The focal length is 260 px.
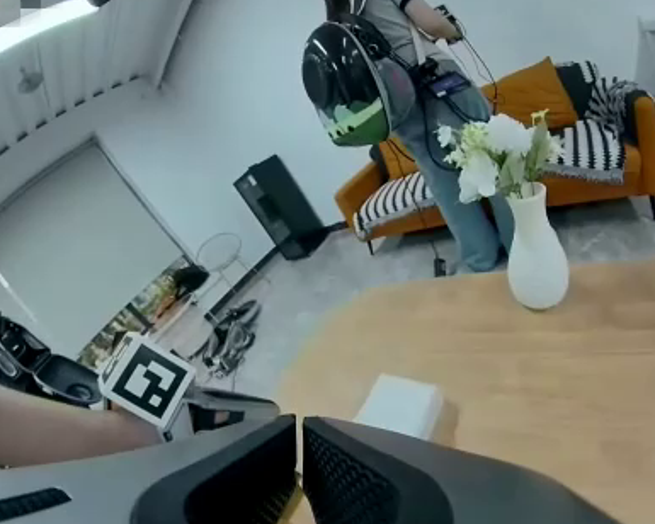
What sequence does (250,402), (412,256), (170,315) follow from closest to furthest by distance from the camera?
1. (250,402)
2. (412,256)
3. (170,315)

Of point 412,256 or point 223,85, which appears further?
point 223,85

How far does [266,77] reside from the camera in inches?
76.66

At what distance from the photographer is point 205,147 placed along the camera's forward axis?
284.6cm

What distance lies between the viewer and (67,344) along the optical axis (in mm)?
1764

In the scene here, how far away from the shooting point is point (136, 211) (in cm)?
240.4

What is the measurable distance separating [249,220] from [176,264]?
3.452ft

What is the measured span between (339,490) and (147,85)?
3831 millimetres

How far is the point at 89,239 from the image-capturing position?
6.703ft

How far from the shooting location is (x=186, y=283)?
260.3 cm

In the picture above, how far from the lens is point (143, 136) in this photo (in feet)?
7.82

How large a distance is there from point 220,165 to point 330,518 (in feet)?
11.23

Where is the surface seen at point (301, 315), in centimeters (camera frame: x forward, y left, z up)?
(170.0, 17.0, -36.1)

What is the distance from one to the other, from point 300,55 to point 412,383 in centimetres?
223.4

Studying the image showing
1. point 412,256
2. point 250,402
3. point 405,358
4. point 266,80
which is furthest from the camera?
point 266,80

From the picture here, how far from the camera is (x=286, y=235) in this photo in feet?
8.36

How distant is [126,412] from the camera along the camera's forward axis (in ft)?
0.57

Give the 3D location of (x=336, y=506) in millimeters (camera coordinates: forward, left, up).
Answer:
(68, -5, -85)

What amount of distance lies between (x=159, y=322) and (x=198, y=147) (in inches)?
82.46

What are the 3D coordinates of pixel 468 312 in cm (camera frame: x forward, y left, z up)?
(46.2, -27.2, -9.1)

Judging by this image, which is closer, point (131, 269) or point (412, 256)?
point (412, 256)

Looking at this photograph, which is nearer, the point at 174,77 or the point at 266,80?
the point at 266,80

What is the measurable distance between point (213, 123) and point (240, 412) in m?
3.10
